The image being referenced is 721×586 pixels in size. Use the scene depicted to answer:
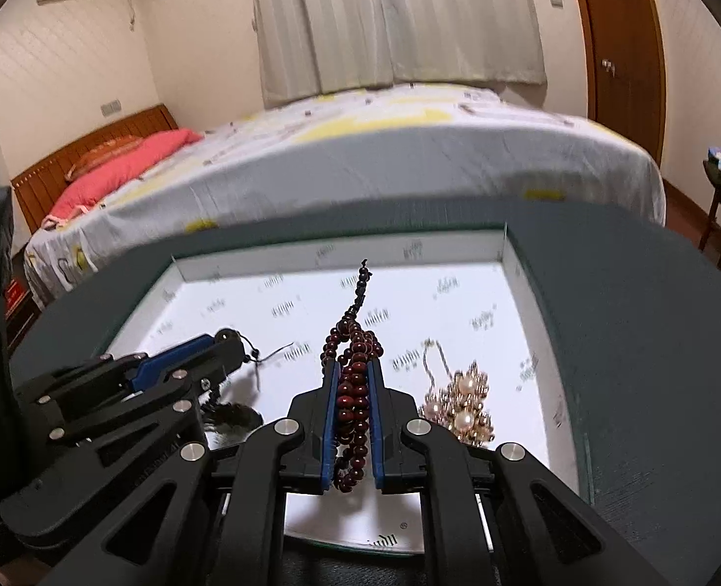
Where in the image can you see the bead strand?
(352, 395)

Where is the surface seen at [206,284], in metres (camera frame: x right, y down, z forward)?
(-0.157, -0.009, 0.282)

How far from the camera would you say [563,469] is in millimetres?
95

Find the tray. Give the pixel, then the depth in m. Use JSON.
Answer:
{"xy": [526, 321], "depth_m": 0.171}

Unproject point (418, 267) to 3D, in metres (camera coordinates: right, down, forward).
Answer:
(0.047, -0.021, 0.241)

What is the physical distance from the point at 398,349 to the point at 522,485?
0.13 m

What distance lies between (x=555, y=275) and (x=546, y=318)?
105 mm

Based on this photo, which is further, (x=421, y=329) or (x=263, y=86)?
(x=263, y=86)

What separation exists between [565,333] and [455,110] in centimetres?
46.8

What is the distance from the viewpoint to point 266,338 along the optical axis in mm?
211

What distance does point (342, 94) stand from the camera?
1.43 meters

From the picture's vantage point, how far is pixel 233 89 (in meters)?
1.52

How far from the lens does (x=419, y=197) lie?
40.2 centimetres

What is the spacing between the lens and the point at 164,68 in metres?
1.36

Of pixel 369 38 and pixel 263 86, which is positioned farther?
pixel 263 86

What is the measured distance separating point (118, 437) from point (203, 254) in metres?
0.24

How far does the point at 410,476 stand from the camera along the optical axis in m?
0.06

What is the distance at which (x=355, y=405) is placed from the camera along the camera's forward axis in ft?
0.34

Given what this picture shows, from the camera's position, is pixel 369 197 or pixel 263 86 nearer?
pixel 369 197
